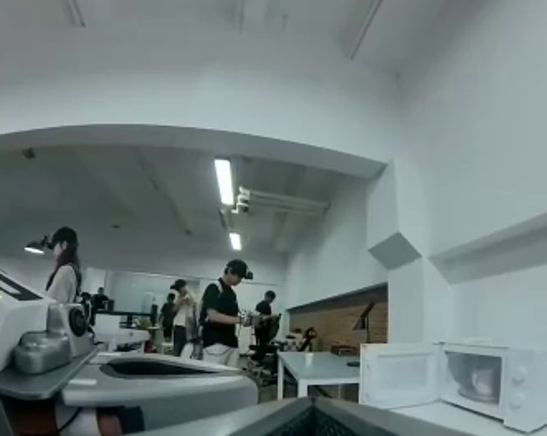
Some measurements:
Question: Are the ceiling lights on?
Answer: Yes, they're lit.

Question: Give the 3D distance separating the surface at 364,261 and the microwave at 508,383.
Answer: Around 1.84 meters.

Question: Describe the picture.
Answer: A wide-angle view of a white-walled room with several people standing among tables and equipment, and an open white microwave on the right.

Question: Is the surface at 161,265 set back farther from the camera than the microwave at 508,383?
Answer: Yes.

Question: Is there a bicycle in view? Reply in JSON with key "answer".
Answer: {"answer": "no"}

